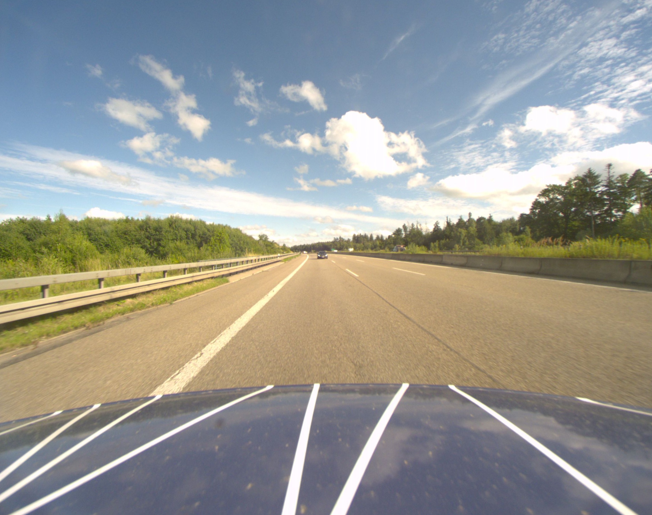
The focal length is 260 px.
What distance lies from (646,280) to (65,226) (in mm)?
55344

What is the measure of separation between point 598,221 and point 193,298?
10085 centimetres

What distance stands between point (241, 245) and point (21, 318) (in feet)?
234

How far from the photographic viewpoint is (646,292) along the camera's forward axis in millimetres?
8384

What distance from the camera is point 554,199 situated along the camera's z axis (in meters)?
79.2

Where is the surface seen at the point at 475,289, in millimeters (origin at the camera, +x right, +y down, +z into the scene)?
(5553, 1167, 10017)

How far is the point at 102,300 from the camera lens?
6340 millimetres

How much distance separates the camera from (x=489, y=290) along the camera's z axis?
958 cm

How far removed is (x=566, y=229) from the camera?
7833 cm

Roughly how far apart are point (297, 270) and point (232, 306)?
13.6m

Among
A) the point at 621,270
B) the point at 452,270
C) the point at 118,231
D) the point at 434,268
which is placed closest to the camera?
the point at 621,270

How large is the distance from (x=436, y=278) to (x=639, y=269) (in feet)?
21.3

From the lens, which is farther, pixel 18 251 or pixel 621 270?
pixel 18 251

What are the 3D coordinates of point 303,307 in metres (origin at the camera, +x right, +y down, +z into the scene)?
(-0.68, 1.44, 7.62)

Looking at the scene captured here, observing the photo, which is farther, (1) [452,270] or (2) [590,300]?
(1) [452,270]

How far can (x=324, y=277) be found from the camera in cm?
1626

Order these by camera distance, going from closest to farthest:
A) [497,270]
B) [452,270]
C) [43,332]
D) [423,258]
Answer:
[43,332] → [497,270] → [452,270] → [423,258]

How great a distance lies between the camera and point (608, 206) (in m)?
68.6

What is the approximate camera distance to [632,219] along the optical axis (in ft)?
99.8

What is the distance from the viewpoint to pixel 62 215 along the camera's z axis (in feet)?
118

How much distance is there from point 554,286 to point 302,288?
955 cm

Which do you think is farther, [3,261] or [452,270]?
[3,261]

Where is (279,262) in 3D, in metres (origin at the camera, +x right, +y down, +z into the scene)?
(-6.51, 0.63, 35.60)
